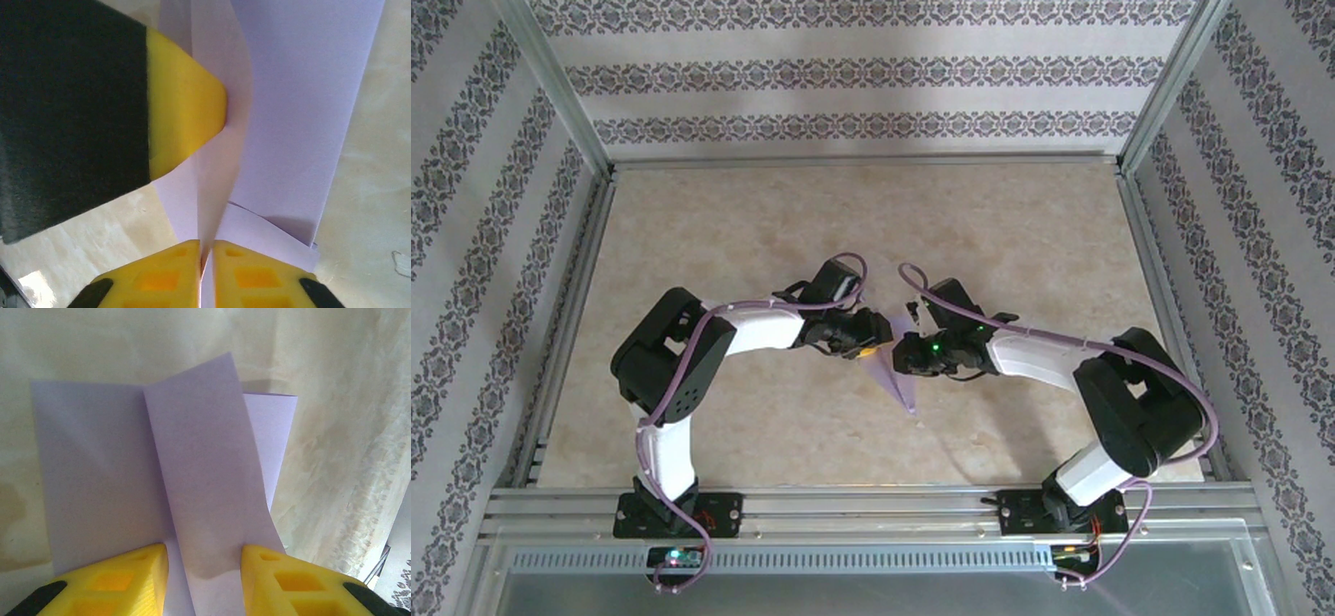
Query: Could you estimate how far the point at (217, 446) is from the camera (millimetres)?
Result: 76
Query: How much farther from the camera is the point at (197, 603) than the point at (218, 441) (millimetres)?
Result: 23
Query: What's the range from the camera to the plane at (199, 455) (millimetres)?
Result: 75
